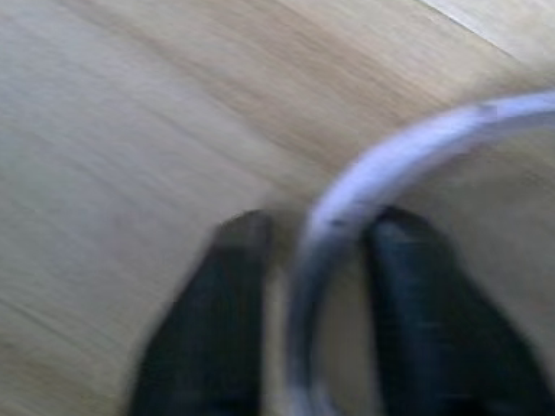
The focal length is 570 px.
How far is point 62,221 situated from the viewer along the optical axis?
0.107 m

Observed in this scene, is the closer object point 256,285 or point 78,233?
point 256,285

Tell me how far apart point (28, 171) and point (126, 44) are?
0.100 ft

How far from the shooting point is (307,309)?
0.309 ft

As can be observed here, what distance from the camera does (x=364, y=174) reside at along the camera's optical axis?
0.096 metres

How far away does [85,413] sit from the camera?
0.114 metres

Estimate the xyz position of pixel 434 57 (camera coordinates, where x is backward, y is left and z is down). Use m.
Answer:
(-0.103, -0.028, -0.028)

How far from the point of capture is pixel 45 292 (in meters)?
0.110

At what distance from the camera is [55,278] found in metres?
0.109

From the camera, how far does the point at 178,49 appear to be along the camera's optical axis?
0.337ft

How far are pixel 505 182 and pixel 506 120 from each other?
0.56 inches

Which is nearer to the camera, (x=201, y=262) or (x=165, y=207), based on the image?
(x=201, y=262)

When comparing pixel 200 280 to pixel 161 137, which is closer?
pixel 200 280

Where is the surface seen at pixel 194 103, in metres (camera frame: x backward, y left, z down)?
(-0.104, 0.015, -0.019)

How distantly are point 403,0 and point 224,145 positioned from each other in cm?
4.2

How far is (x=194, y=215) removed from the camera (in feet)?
0.352

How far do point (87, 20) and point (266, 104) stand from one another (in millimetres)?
36

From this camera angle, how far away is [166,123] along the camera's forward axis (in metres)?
0.105

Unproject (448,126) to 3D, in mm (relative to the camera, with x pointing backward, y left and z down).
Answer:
(-98, -29, -14)

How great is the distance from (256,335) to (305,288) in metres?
0.026
